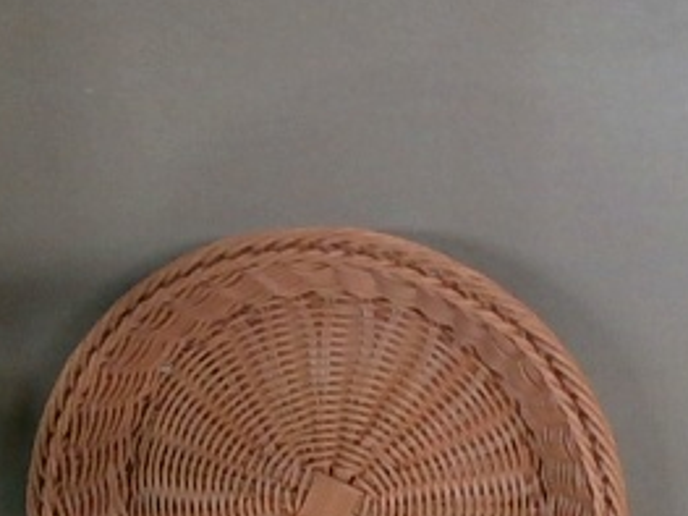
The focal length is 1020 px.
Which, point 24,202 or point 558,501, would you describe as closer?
point 558,501

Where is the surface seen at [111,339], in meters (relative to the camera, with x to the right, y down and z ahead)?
(-0.112, 0.039, 0.494)

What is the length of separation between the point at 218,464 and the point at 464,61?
0.799 feet

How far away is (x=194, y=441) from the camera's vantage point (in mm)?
534

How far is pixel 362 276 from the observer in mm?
490

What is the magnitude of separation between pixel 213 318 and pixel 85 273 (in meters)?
0.08

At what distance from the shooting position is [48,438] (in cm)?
50.1

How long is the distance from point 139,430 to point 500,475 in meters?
0.19

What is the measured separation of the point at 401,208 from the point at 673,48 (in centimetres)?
15.6

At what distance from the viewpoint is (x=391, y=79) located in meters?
0.51

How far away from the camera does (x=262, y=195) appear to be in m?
0.53

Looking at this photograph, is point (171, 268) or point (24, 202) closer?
point (171, 268)

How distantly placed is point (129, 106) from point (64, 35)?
4.9cm

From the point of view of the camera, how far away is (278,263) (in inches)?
18.95

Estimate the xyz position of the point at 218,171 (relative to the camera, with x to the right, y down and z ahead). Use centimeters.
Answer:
(-6.4, -4.4, 53.1)

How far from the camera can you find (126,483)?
539 mm

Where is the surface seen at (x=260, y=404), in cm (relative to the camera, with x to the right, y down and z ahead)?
(-4.3, 7.6, 52.7)

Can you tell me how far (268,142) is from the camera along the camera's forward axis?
526 millimetres

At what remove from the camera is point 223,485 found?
0.54 metres

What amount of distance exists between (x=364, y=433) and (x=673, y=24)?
0.26 metres
